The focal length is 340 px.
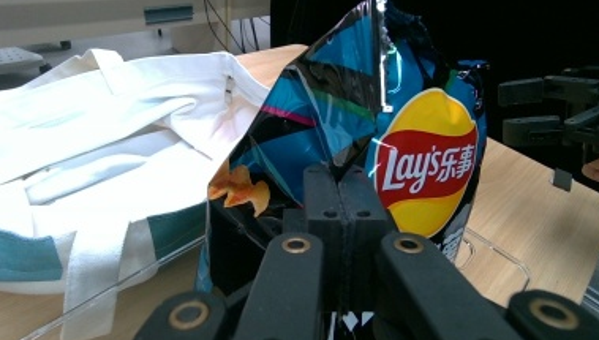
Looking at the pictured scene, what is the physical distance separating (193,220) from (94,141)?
190 mm

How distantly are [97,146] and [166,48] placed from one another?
195.6cm

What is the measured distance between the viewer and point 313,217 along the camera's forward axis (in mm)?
82

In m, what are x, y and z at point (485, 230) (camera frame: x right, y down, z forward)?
(0.200, 0.064, 0.367)

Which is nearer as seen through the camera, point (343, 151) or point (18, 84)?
point (343, 151)

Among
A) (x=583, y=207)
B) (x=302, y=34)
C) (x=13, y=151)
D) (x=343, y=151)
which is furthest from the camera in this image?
(x=302, y=34)

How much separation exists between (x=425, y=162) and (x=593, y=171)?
310mm

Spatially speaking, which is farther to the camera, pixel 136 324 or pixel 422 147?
pixel 136 324

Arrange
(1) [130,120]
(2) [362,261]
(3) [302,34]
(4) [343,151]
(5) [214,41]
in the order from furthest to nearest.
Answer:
(5) [214,41]
(3) [302,34]
(1) [130,120]
(4) [343,151]
(2) [362,261]

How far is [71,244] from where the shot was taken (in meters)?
0.181

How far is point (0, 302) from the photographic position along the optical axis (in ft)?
0.796

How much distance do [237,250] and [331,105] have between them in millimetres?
68

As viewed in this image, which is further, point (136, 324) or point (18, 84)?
point (18, 84)

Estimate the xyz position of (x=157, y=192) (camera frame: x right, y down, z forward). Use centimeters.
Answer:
(-14.1, 2.2, 33.8)

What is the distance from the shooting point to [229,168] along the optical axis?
0.151 metres

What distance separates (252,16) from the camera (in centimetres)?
175.3

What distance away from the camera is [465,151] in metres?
0.145

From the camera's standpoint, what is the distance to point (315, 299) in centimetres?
5.7

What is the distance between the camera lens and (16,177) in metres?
0.305

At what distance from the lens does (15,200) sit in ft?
0.947

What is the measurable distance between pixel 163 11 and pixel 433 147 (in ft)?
5.199

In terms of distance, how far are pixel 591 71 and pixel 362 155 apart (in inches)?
13.60

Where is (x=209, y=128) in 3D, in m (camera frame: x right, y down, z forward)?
(-0.105, -0.048, 0.399)
